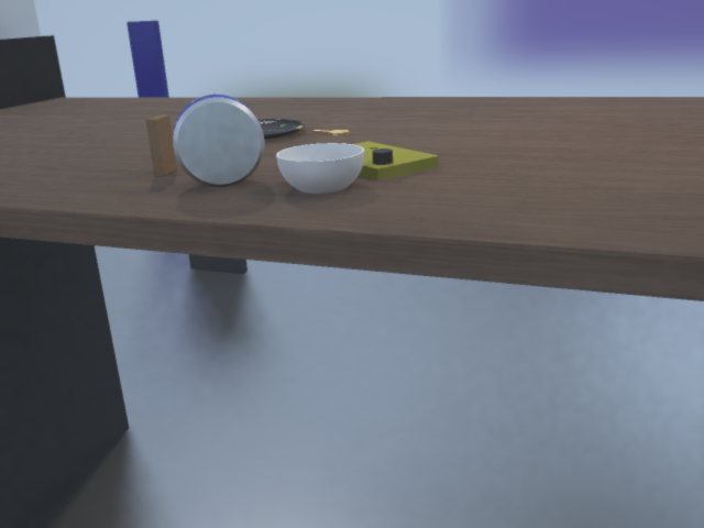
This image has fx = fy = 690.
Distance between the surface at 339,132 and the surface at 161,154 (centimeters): 26.4
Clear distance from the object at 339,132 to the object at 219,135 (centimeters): 22.3
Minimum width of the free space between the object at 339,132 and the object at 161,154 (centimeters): 23.1
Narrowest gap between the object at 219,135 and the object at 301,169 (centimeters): 2.0
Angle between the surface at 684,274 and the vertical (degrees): 0
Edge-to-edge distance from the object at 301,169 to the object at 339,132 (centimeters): 22.4
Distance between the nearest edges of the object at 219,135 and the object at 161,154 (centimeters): 4.7
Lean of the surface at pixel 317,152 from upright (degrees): 8
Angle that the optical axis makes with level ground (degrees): 21
